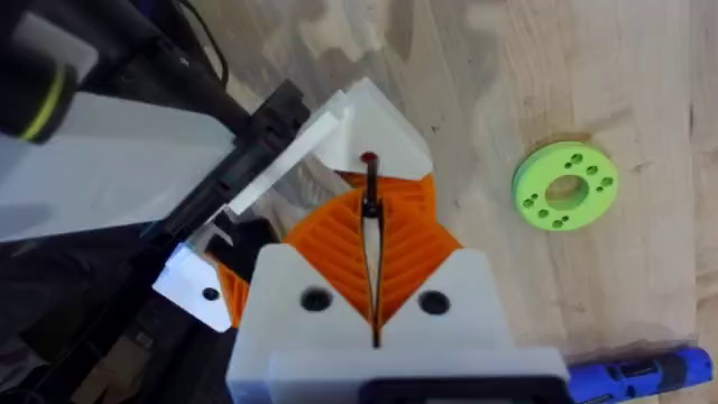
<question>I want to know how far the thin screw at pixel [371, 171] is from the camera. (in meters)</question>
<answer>Maybe 0.196 meters.</answer>
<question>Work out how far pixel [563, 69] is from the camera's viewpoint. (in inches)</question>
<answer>It's about 13.5 inches away.</answer>
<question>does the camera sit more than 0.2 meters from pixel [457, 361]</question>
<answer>no</answer>
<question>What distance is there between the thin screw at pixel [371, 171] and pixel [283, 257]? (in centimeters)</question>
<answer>They're about 6.5 centimeters apart.</answer>
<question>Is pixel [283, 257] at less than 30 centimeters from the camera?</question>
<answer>yes</answer>
